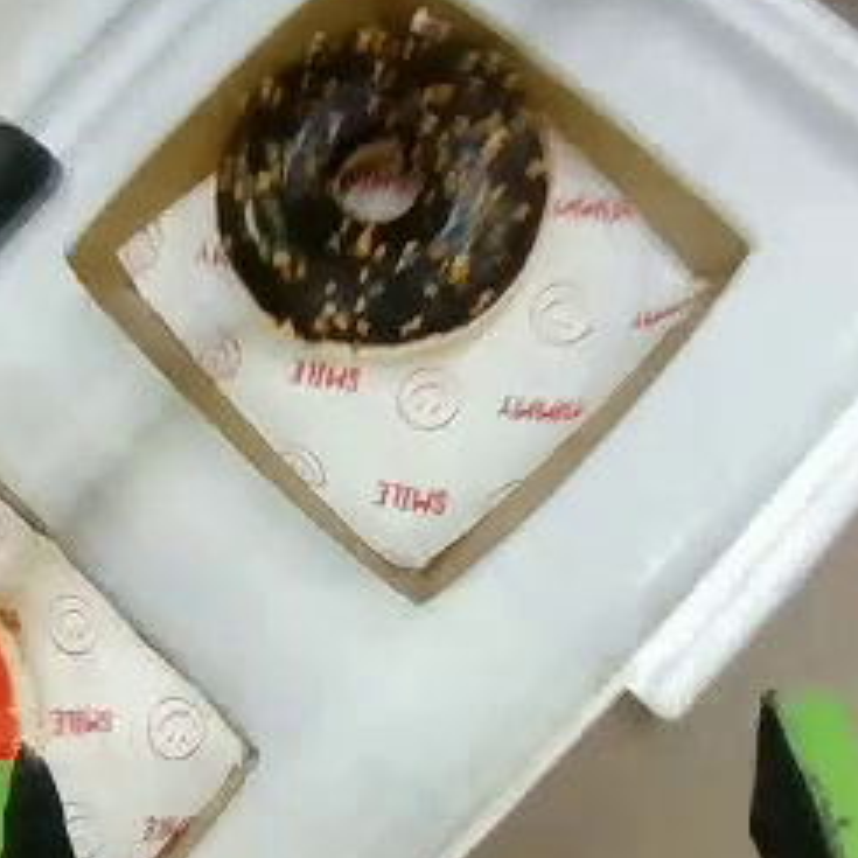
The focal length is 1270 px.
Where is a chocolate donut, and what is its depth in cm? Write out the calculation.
Location: (421, 103)
Edge pixels: (220, 218), (543, 153)
Span in pixels = √((543 - 220)² + (218 - 153)²) = 329 px
True span ≈ 9.0 cm
Depth = focal length · true span / span in pixels = 1270 · 9.0 / 329 = 34.7 cm
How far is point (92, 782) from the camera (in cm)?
34.6
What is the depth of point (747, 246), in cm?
32.3
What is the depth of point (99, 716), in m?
0.350
